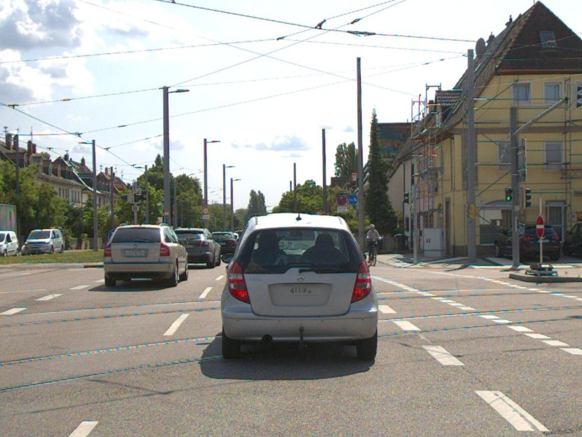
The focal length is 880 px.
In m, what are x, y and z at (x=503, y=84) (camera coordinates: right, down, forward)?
(10.80, -6.48, 44.74)

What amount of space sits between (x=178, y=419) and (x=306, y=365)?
8.68 feet

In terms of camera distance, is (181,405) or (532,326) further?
(532,326)

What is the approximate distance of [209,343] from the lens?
442 inches

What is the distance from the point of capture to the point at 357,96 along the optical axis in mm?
50465

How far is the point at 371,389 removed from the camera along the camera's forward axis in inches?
319

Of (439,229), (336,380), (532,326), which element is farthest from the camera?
(439,229)

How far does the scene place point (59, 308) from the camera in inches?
640

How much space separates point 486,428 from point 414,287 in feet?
47.8

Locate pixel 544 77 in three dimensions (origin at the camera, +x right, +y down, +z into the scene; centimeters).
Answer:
(1286, -682, 4474)

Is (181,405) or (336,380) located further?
(336,380)

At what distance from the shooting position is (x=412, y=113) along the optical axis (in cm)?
5025

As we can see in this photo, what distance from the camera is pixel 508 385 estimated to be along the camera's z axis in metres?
8.43

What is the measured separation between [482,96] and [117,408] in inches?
1573

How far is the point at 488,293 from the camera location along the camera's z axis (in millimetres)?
19185

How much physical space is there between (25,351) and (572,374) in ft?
20.5

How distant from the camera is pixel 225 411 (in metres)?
7.14

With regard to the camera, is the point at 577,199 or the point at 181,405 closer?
the point at 181,405

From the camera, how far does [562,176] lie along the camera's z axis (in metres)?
44.7

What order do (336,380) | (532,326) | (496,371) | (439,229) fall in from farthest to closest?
1. (439,229)
2. (532,326)
3. (496,371)
4. (336,380)

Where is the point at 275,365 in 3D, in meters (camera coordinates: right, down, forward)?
(-0.17, 1.49, 9.31)

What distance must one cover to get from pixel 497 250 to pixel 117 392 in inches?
1418

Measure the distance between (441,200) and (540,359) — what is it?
127 ft
